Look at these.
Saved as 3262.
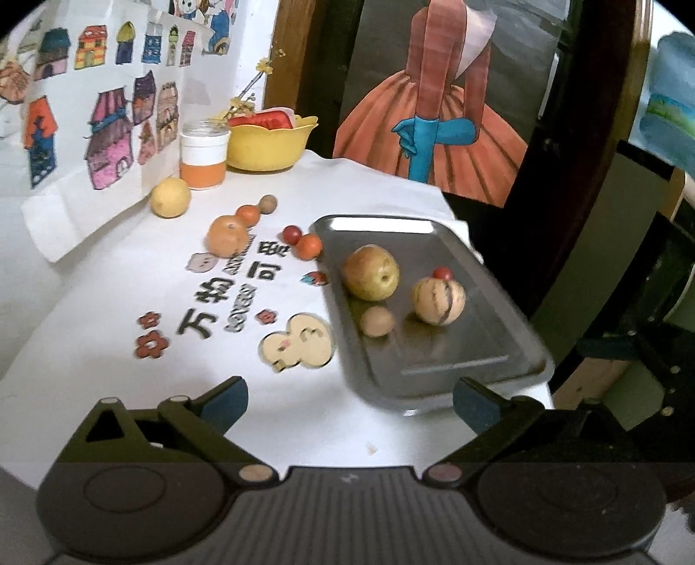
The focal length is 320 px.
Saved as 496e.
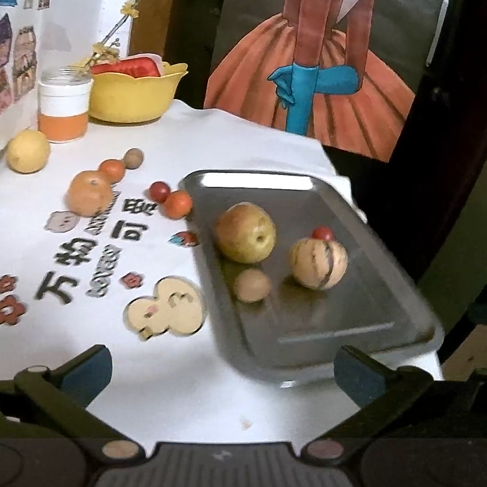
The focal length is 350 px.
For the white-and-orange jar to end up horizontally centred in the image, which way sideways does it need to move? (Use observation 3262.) Right
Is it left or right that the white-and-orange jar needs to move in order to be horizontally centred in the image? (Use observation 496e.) Right
